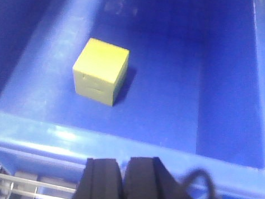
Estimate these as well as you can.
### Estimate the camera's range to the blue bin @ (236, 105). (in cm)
28 cm.

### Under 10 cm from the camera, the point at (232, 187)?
No.

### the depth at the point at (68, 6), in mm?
508 mm.

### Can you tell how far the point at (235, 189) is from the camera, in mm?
192 mm.

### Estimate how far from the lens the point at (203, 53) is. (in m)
0.48 m.

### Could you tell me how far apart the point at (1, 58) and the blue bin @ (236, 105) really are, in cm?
33 cm.

